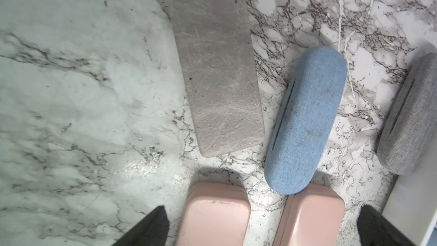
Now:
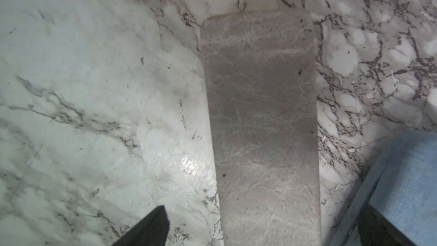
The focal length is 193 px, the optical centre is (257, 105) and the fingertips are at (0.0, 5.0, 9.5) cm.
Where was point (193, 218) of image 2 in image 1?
[165, 137]
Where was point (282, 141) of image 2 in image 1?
[229, 50]
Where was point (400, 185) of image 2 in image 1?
[305, 75]
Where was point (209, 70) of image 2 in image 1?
out of view
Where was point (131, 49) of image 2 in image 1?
out of view
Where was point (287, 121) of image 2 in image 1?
[231, 36]
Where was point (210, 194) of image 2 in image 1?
[178, 114]
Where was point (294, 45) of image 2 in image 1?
out of view
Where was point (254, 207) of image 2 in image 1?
[215, 101]
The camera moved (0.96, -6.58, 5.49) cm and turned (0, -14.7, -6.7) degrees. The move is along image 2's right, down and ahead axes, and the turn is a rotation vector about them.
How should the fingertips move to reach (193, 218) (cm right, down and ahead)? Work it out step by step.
Match in image 1: (165, 137)
Lens distortion: small
Without the rotation = (165, 137) rotated by (0, 14.7, 6.7) degrees = (217, 127)
Parallax in y = 127 − 218 = -91 px
Pixels from centre = 127 − 105 = 22 px
Depth = (focal length × move down − pixels from centre × move ahead) / parallax = (193 × (-6.58) − 22 × 5.49) / (-91) = (-1269.94 − 120.78) / (-91) = -1390.72 / (-91) = 15.3 cm
Right of the camera ≈ -5.1 cm
Down from the camera ≈ 8.4 cm
From the fingertips = (right, down, depth) − fingertips = (-5.1, 8.4, 15.3) − (0.0, 5.0, 9.5) = (-5.1, 3.4, 5.8) cm
Would the fingertips close on that exact spot? no
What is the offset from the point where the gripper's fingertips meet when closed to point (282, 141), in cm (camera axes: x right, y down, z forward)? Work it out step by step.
Match in image 1: (229, 50)
Lens distortion: small, but non-square pixels can throw off triangulation
Depth ≈ 11.7 cm
Right of the camera ≈ 1.5 cm
Down from the camera ≈ 2.0 cm
From the fingertips = (right, down, depth) − fingertips = (1.5, 2.0, 11.7) − (0.0, 5.0, 9.5) = (1.5, -3.0, 2.2) cm
Would the fingertips close on that exact spot? no
